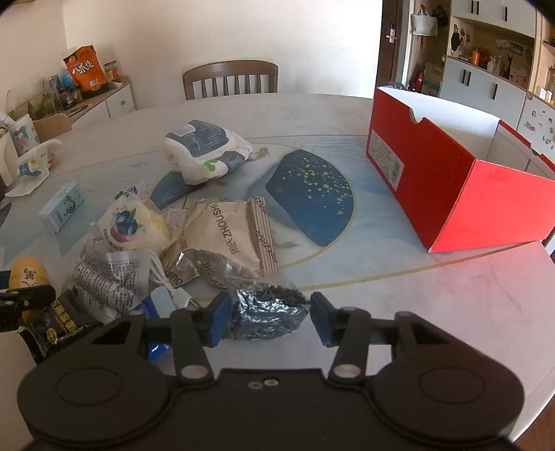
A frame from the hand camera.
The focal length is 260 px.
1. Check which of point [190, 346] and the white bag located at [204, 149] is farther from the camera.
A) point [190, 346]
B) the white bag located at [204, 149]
B)
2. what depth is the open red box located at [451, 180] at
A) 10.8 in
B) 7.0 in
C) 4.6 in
B)
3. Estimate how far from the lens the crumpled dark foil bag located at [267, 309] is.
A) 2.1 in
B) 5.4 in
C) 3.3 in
B)
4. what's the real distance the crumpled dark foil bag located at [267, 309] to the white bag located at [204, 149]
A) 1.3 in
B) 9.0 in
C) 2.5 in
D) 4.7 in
B)
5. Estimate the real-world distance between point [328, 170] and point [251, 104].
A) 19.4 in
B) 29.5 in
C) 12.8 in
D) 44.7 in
C)
